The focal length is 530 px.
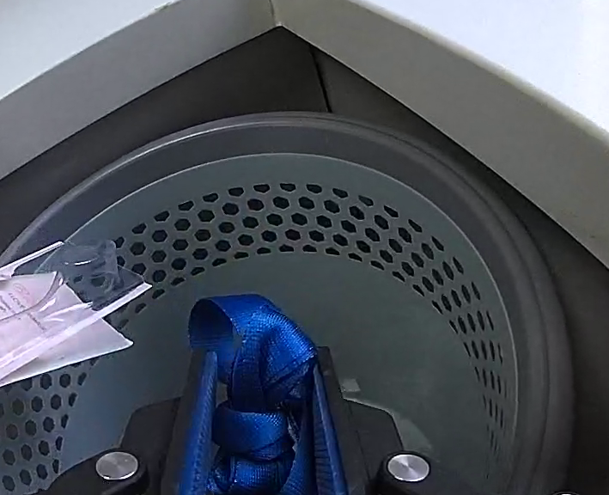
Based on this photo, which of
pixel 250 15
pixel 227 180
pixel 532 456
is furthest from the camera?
pixel 227 180

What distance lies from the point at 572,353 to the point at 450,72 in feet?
0.313

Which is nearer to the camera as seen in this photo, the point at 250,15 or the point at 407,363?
the point at 250,15

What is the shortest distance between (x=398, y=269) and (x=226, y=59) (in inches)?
5.50

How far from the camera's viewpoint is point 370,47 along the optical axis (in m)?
0.182

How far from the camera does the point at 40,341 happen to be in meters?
0.165

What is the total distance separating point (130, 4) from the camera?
237 millimetres

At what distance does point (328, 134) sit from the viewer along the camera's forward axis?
0.234 metres

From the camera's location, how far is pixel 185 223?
29.1 centimetres

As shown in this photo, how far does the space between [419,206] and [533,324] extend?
8.4 centimetres

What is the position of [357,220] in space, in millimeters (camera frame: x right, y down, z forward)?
(27, -14, 266)

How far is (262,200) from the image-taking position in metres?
0.282

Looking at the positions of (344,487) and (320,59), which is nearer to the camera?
(344,487)

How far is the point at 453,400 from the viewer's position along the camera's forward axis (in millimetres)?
258

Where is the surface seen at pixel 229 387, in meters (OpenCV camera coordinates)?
(-0.016, 0.030, 0.110)

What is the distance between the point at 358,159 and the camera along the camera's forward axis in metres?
0.235

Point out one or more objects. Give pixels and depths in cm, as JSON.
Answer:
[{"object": "basket", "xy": [341, 243], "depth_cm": 28.7}, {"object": "knotted blue ribbon", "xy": [255, 390], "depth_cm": 11.1}]

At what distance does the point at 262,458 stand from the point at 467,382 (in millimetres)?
166
